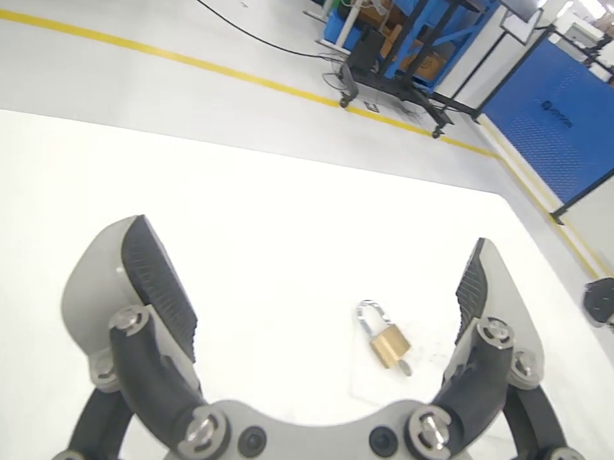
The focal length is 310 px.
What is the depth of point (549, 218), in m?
2.876
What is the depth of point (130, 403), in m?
0.068
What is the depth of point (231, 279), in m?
0.325
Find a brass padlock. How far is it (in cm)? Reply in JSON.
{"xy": [390, 345], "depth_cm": 35.1}
